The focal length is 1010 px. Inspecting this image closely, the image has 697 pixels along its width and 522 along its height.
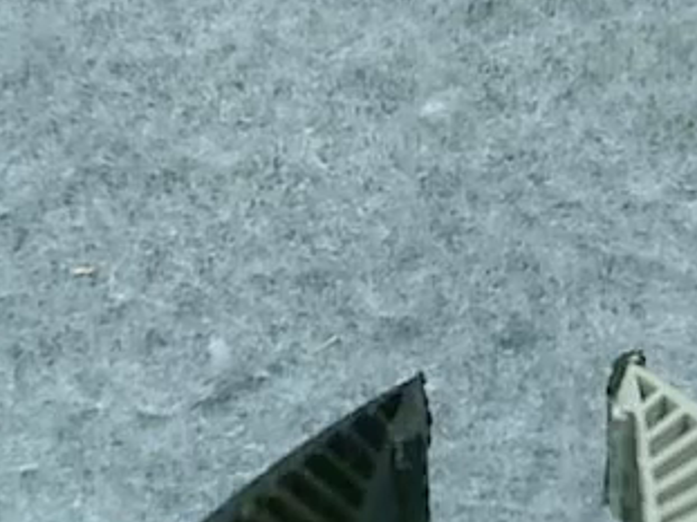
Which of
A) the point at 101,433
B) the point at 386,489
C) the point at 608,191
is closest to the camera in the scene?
the point at 386,489

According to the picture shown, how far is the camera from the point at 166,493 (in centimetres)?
16.1

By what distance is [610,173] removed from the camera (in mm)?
141

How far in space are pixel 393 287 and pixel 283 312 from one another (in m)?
0.02

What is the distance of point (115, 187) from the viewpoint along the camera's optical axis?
6.58 inches

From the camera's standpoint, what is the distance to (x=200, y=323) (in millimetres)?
161

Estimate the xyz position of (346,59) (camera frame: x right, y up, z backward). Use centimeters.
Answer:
(0.0, 3.1, -15.5)

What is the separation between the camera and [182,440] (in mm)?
161

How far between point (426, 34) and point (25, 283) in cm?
7.6

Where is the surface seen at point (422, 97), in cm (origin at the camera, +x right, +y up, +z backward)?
(1.1, 2.4, -15.1)

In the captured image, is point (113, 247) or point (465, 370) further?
point (113, 247)

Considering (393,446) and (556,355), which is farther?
(556,355)

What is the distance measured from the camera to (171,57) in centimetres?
16.5

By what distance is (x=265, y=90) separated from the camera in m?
0.16

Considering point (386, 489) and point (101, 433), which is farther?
point (101, 433)

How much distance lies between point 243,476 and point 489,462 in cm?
3.8

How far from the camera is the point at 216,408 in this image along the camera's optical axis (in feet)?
0.52

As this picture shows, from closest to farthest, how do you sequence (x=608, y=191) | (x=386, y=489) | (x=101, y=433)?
(x=386, y=489), (x=608, y=191), (x=101, y=433)

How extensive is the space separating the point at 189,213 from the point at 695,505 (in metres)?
0.10

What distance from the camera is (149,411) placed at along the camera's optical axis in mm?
163

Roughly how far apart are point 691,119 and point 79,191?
0.316 feet

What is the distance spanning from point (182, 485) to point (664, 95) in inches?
3.66

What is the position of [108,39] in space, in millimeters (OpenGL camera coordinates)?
(-38, 36, -169)
